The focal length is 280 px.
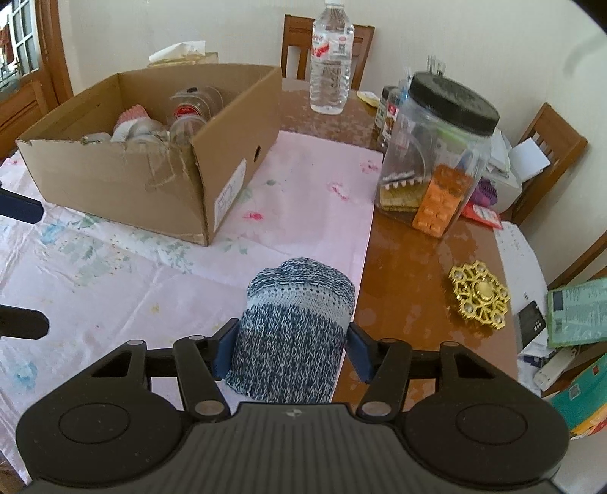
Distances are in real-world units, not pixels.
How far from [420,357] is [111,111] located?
513 mm

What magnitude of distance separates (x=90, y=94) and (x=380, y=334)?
490mm

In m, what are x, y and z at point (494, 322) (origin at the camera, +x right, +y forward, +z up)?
(0.184, 0.206, -0.056)

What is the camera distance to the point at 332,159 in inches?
13.73

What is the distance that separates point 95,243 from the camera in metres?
0.240

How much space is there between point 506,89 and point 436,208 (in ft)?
3.929

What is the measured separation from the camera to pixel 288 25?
904 millimetres

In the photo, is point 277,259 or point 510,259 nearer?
point 277,259

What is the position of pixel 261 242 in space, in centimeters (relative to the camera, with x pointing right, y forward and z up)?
(-2.9, 25.4, 1.7)

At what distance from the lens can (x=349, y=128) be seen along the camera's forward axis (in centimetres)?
41.8

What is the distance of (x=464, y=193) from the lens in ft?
0.766

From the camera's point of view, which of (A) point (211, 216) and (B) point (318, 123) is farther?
(B) point (318, 123)

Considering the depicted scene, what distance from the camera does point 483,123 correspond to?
17.6 cm

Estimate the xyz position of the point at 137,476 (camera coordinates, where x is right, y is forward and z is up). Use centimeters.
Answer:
(-2.6, 3.2, -3.7)

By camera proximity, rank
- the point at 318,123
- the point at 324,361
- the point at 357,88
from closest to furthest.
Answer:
1. the point at 324,361
2. the point at 318,123
3. the point at 357,88

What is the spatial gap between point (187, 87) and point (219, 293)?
311mm

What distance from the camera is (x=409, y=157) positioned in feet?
0.805

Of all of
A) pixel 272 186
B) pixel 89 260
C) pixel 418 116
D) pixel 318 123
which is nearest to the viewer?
pixel 418 116

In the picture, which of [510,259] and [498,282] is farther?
[510,259]

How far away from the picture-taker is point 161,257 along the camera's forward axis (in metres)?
0.235

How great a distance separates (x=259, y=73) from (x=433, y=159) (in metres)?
0.234

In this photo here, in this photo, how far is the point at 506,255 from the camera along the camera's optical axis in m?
0.573

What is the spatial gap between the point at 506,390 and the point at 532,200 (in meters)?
1.174
